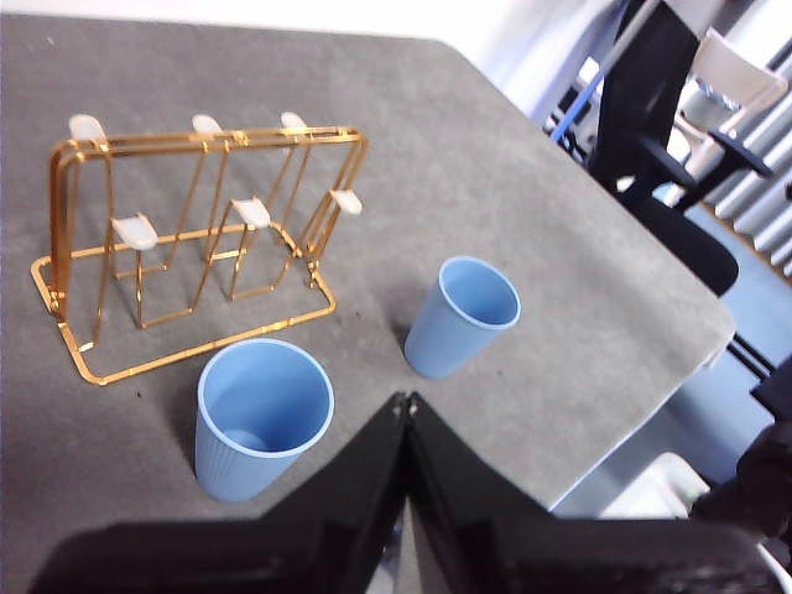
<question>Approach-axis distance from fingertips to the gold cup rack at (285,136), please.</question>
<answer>32 centimetres</answer>
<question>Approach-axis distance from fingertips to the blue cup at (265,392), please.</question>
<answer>24 centimetres</answer>
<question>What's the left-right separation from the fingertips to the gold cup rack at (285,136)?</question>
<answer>left: 9 centimetres</answer>
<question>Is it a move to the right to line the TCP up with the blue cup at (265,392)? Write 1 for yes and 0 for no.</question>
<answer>0</answer>
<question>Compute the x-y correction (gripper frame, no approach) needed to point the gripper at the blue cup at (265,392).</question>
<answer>left: 10 centimetres and down: 13 centimetres</answer>
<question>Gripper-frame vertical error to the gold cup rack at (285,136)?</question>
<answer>up: 4 centimetres</answer>
